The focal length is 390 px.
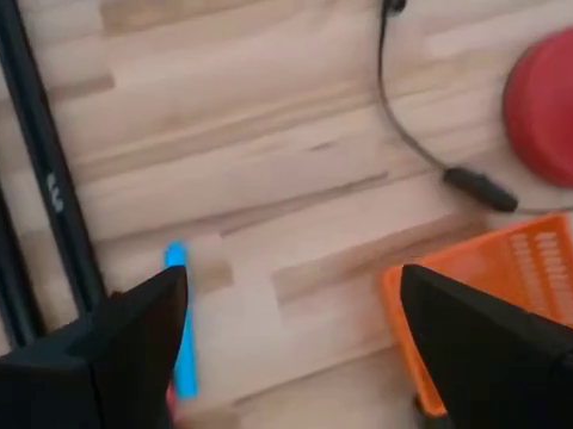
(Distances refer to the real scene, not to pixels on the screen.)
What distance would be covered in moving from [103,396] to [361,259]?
29.8 centimetres

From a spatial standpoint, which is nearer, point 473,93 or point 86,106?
point 86,106

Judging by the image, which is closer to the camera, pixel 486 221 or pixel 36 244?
pixel 36 244

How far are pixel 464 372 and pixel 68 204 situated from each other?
0.979 feet

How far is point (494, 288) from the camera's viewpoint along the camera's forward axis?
0.357m

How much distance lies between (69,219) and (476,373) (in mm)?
297

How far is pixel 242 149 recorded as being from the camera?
1.070ft

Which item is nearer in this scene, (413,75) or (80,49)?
(80,49)

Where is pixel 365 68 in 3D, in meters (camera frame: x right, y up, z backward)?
(0.069, 0.129, -0.345)

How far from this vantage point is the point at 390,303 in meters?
0.286

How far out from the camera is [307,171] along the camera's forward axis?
0.335 m

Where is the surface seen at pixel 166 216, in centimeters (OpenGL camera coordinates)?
(-10.0, -0.1, -31.5)

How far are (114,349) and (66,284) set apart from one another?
0.284m

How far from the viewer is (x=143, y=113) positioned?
31.3 cm

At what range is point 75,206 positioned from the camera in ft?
0.971

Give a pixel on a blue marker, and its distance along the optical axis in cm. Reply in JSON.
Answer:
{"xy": [188, 368], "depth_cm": 30.0}

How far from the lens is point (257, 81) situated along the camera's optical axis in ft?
1.080

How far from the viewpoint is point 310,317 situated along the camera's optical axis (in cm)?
33.4
